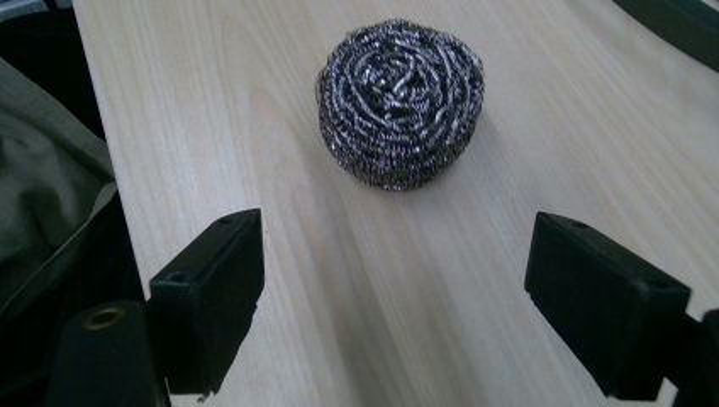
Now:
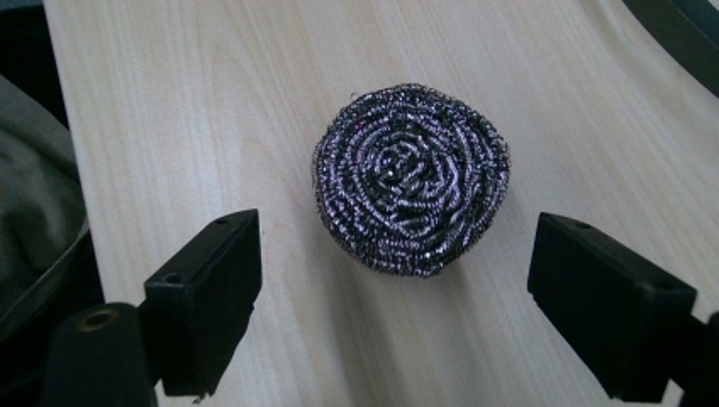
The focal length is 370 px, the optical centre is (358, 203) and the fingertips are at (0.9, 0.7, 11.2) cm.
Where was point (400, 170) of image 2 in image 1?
[391, 81]
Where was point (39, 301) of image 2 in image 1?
[54, 274]
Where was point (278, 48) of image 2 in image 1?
[279, 14]
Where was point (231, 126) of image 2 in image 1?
[240, 80]
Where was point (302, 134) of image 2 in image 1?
[303, 84]
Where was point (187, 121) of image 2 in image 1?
[200, 77]
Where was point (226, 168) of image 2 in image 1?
[237, 116]
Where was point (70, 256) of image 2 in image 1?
[83, 233]
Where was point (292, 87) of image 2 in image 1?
[293, 45]
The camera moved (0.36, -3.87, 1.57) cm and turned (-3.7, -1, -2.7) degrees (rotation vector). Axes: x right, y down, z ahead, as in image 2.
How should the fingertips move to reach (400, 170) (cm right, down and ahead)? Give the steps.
Match in image 1: (391, 81)
Lens distortion: small
Without the rotation = (391, 81) rotated by (3.7, 1, 2.7) degrees = (405, 56)
Disparity in y = 56 - 170 = -114 px
Pixels from centre = 56 - 203 = -147 px
Depth = (focal length * move down - pixels from centre * move ahead) / disparity = (370 * (-3.87) - (-147) * 1.57) / (-114) = (-1431.9 - (-230.79)) / (-114) = -1201.11 / (-114) = 10.5 cm
Right of the camera = (x - centre x) * depth / focal length = (400 - 358) * 10.5 / 370 = 1.2 cm
Down from the camera = (y - centre y) * depth / focal length = (170 - 203) * 10.5 / 370 = -0.9 cm
From the fingertips = (right, down, depth) - fingertips = (1.2, -0.9, 10.5) - (0.9, 0.7, 11.2) = (0.3, -1.6, -0.7) cm
Between the fingers? maybe
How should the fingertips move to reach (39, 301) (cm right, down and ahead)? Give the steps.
Match in image 1: (54, 274)
Lens distortion: small
Without the rotation = (54, 274) rotated by (3.7, 1, 2.7) degrees = (65, 235)
Disparity in y = 235 - 301 = -66 px
Pixels from centre = 235 - 203 = 32 px
Depth = (focal length * move down - pixels from centre * move ahead) / disparity = (370 * (-3.87) - 32 * 1.57) / (-66) = (-1431.9 - 50.24) / (-66) = -1482.14 / (-66) = 22.5 cm
Right of the camera ~ -19.6 cm
Down from the camera ~ 6.0 cm
From the fingertips = (right, down, depth) - fingertips = (-19.6, 6.0, 22.5) - (0.9, 0.7, 11.2) = (-20.5, 5.3, 11.3) cm
Between the fingers? no
